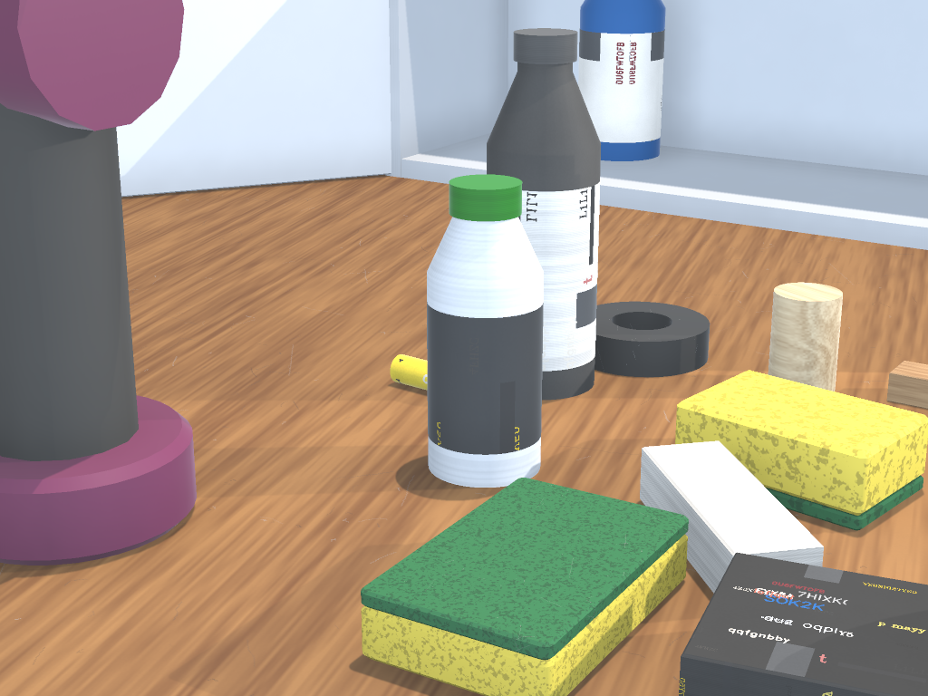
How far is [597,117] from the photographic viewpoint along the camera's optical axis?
1.202 metres

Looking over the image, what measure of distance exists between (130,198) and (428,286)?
23.12 inches

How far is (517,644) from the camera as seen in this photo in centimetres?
46.1

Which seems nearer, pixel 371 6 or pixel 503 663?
pixel 503 663

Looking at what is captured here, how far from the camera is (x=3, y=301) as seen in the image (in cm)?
55.0

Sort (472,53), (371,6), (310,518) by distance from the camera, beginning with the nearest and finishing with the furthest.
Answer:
(310,518)
(371,6)
(472,53)

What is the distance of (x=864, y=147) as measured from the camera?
117.6 cm

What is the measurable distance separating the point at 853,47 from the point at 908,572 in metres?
0.694

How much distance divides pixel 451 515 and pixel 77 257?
0.178 meters

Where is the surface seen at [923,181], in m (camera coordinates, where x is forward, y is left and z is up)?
(1.133, -0.347, 0.126)

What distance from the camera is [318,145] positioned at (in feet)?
3.910

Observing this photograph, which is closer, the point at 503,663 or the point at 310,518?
the point at 503,663

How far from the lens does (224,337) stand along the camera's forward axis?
82.3 centimetres

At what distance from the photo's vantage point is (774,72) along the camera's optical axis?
1.199 meters

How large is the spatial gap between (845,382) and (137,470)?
368 millimetres

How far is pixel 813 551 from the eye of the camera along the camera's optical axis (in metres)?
0.524

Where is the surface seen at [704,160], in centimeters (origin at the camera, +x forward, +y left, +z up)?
(120.9, -19.4, 15.1)
